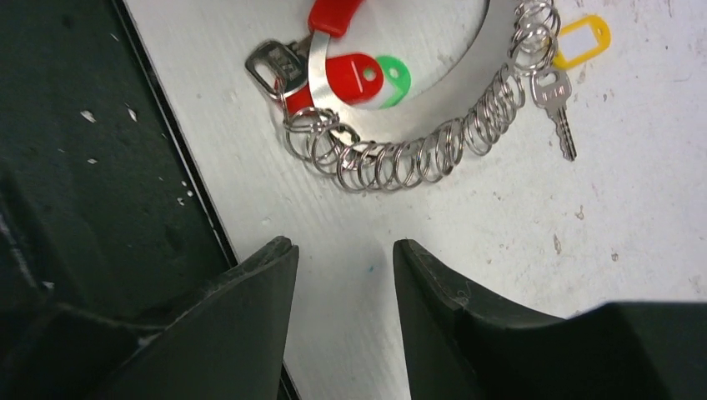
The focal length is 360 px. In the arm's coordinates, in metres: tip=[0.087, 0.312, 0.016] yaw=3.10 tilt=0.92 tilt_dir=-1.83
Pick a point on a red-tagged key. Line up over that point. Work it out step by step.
Red-tagged key: pixel (354, 72)
Going straight down, the gripper lands at: (335, 240)
Gap right in the picture ~ 0.008 m
Gap up in the picture ~ 0.074 m
Picture right, in the arm's axes = (cos(yaw), sin(yaw)) = (cos(3.10), sin(3.10)) = (-0.999, 0.042)
Picture up, in the arm's axes = (-sin(yaw), cos(yaw)) = (-0.042, -0.999)
Move = gap right * picture right + gap up * picture up = 0.008 * (-0.999, 0.042) + 0.074 * (-0.042, -0.999) = (-0.011, -0.074) m
Goal = tip + move = (0.087, 0.312) + (-0.011, -0.074) = (0.076, 0.238) m
Distance to move = sqrt((-0.011)**2 + (-0.074)**2) = 0.075 m
Lined up already (within 0.02 m)? 0.075 >= 0.02, so no
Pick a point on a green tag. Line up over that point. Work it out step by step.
Green tag: pixel (396, 72)
Going straight down, the gripper lands at: (335, 240)
Gap right in the picture ~ 0.029 m
Gap up in the picture ~ 0.078 m
Picture right, in the arm's axes = (cos(yaw), sin(yaw)) = (cos(3.10), sin(3.10)) = (-0.999, 0.042)
Picture up, in the arm's axes = (-sin(yaw), cos(yaw)) = (-0.042, -0.999)
Move = gap right * picture right + gap up * picture up = 0.029 * (-0.999, 0.042) + 0.078 * (-0.042, -0.999) = (-0.032, -0.077) m
Goal = tip + move = (0.087, 0.312) + (-0.032, -0.077) = (0.055, 0.235) m
Distance to move = sqrt((-0.032)**2 + (-0.077)**2) = 0.083 m
Lined up already (within 0.02 m)? 0.083 >= 0.02, so no
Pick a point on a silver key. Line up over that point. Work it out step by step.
Silver key: pixel (551, 92)
Going straight down, the gripper lands at: (335, 240)
Gap right in the picture ~ 0.121 m
Gap up in the picture ~ 0.078 m
Picture right, in the arm's axes = (cos(yaw), sin(yaw)) = (cos(3.10), sin(3.10)) = (-0.999, 0.042)
Picture up, in the arm's axes = (-sin(yaw), cos(yaw)) = (-0.042, -0.999)
Move = gap right * picture right + gap up * picture up = 0.121 * (-0.999, 0.042) + 0.078 * (-0.042, -0.999) = (-0.124, -0.073) m
Goal = tip + move = (0.087, 0.312) + (-0.124, -0.073) = (-0.037, 0.239) m
Distance to move = sqrt((-0.124)**2 + (-0.073)**2) = 0.144 m
Lined up already (within 0.02 m)? 0.144 >= 0.02, so no
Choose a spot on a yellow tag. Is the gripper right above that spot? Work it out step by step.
Yellow tag: pixel (585, 35)
Going straight down, the gripper lands at: (335, 240)
Gap right in the picture ~ 0.147 m
Gap up in the picture ~ 0.113 m
Picture right, in the arm's axes = (cos(yaw), sin(yaw)) = (cos(3.10), sin(3.10)) = (-0.999, 0.042)
Picture up, in the arm's axes = (-sin(yaw), cos(yaw)) = (-0.042, -0.999)
Move = gap right * picture right + gap up * picture up = 0.147 * (-0.999, 0.042) + 0.113 * (-0.042, -0.999) = (-0.152, -0.107) m
Goal = tip + move = (0.087, 0.312) + (-0.152, -0.107) = (-0.065, 0.205) m
Distance to move = sqrt((-0.152)**2 + (-0.107)**2) = 0.186 m
Lined up (within 0.02 m)? 0.186 >= 0.02, so no
